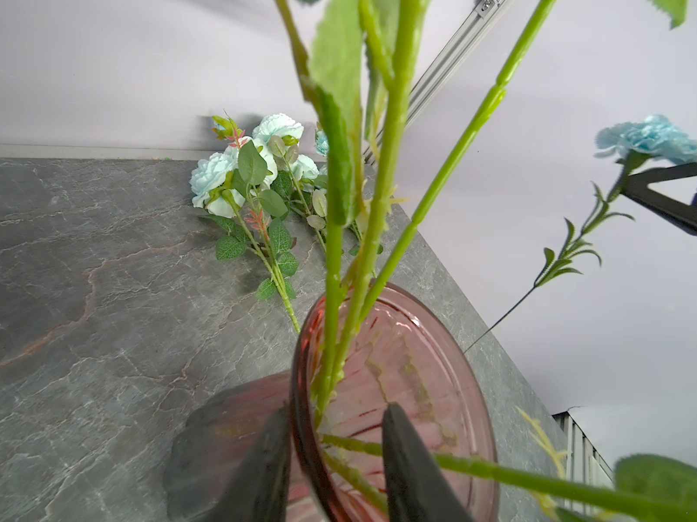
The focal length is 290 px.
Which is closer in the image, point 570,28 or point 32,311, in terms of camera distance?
point 32,311

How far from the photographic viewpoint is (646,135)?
0.864 feet

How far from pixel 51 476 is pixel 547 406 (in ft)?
2.697

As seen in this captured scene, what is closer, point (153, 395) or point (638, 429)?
point (153, 395)

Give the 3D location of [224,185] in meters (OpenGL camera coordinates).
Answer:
(-0.151, 0.086, -0.344)

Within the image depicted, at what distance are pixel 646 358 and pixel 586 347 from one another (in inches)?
3.25

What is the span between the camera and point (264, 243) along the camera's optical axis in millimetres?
366

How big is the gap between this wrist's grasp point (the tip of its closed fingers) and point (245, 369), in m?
0.227

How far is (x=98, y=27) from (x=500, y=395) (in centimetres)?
75.1

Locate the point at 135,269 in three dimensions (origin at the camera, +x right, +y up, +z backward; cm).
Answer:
(-21.1, -0.8, -27.4)

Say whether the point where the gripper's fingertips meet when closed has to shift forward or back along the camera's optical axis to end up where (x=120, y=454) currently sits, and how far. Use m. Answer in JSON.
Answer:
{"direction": "forward", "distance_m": 0.108}

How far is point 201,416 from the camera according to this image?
247 millimetres

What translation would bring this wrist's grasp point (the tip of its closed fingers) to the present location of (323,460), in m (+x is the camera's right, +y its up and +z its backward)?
(-0.001, -0.005, 0.010)

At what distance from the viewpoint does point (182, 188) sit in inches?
14.02

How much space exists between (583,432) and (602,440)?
30 millimetres

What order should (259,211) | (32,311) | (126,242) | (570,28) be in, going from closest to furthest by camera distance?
(32,311)
(126,242)
(259,211)
(570,28)

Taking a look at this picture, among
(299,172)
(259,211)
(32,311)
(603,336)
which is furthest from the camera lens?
(603,336)

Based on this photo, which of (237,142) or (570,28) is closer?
(237,142)

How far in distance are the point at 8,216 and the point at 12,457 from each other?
0.183 metres

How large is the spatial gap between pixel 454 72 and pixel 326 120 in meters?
0.698

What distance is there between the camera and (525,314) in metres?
0.651

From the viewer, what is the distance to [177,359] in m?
0.259

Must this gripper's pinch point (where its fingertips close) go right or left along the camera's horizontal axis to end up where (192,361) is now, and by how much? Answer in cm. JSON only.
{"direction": "left", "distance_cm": 14.1}

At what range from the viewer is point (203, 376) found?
26.5 cm

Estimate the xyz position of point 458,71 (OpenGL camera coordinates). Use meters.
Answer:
(0.224, 0.370, -0.621)

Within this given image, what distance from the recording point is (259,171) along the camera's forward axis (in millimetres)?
340

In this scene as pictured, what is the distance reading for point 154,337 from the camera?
256 millimetres
